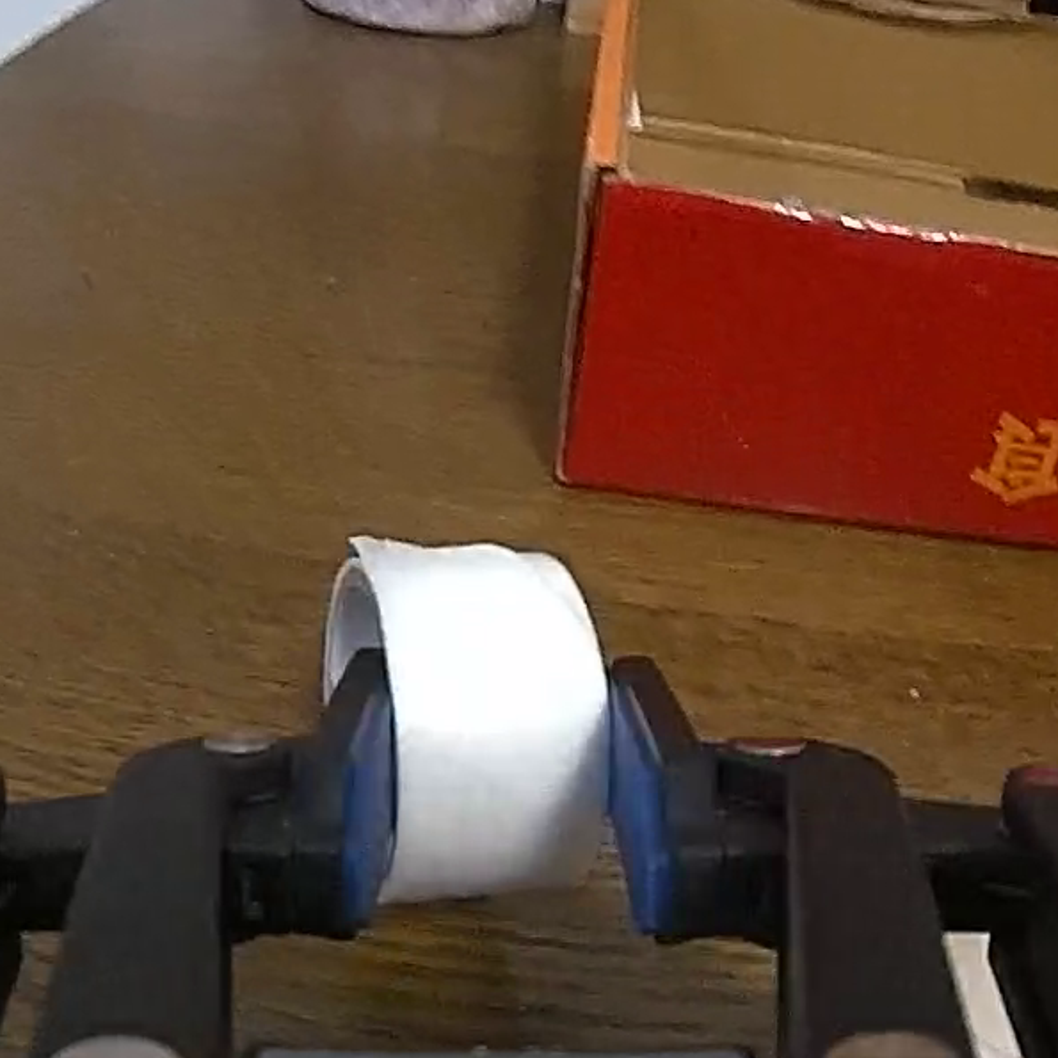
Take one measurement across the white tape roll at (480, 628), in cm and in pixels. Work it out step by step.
Real span ≈ 3.9 cm
Opposite edges: (464, 546), (464, 897)
Span in pixels = 897 - 546 = 351 px
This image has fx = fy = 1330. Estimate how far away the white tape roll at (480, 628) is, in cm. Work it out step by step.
Depth = focal length × real span / span in pixels = 1330 × 3.9 / 351 = 14.8 cm
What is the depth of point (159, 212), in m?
0.379
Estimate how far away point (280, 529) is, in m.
0.258
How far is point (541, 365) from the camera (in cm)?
32.4
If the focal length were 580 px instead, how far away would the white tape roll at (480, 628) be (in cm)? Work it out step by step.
Depth = focal length × real span / span in pixels = 580 × 3.9 / 351 = 6.4 cm
